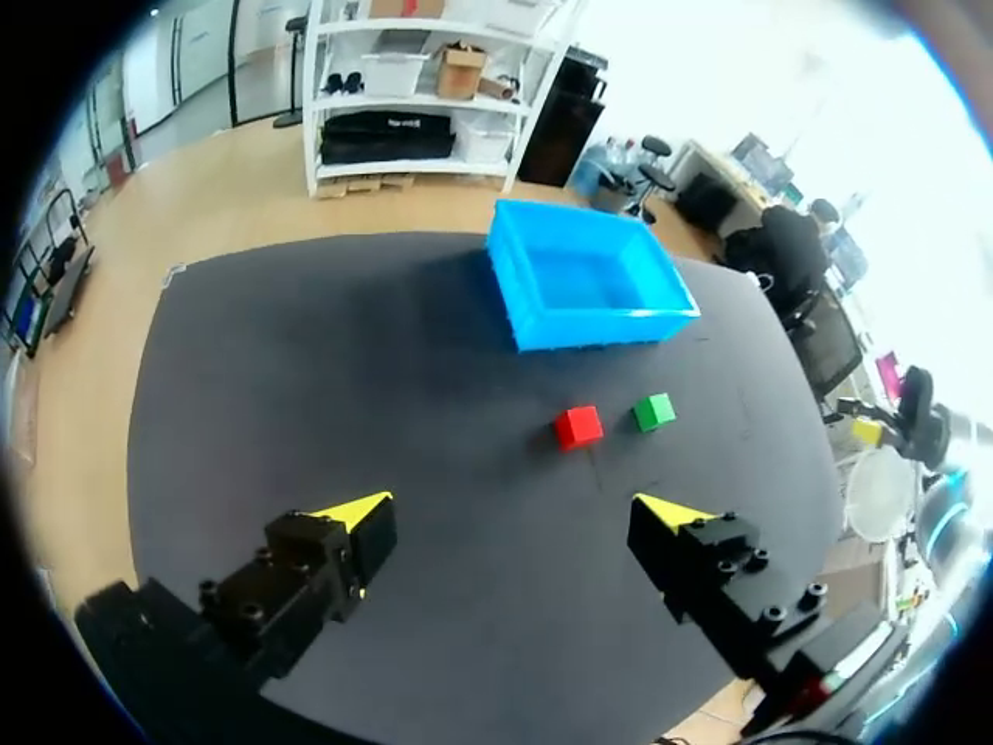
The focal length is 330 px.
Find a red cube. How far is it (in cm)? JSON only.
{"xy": [582, 427], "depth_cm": 27.9}
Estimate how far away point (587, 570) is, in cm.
24.8
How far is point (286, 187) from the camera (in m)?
1.266
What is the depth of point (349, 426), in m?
0.249
